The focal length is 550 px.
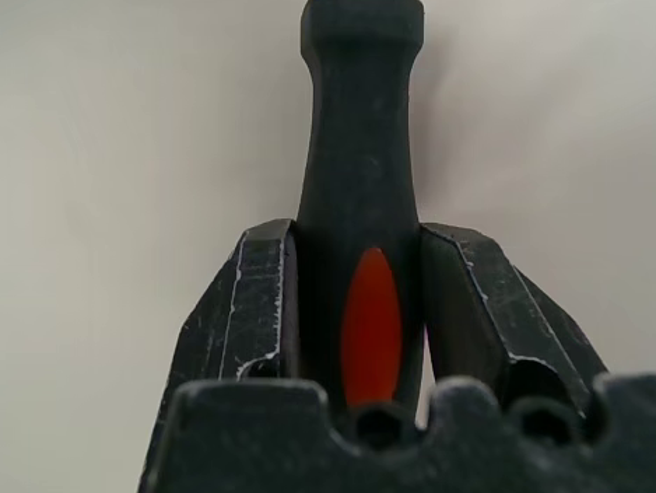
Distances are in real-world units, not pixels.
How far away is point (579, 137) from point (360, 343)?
0.200ft

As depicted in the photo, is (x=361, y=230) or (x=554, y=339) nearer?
(x=554, y=339)

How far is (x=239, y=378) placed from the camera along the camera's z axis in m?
0.060

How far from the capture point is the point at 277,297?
0.231 ft

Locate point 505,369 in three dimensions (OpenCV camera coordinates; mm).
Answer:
(20, 14, 64)

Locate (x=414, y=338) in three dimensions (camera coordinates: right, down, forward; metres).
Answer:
(0.015, 0.015, 0.095)

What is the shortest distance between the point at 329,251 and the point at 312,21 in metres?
0.039

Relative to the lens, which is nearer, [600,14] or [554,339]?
[554,339]

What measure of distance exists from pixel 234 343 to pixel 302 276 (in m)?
0.030

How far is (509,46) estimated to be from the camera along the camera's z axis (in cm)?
10.5

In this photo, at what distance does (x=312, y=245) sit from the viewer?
93mm

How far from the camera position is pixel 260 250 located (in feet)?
0.275

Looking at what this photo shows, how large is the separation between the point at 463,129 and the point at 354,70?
0.027 meters

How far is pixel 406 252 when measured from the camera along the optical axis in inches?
3.68

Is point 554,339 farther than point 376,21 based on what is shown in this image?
No

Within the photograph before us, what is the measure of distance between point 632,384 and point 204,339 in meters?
0.049

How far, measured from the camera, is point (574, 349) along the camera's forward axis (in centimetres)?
6.5

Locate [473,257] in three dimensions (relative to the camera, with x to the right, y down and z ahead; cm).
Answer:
(2.2, 0.1, 8.2)

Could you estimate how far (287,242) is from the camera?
0.289 feet

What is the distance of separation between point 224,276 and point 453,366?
0.035m

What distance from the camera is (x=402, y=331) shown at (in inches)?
3.60
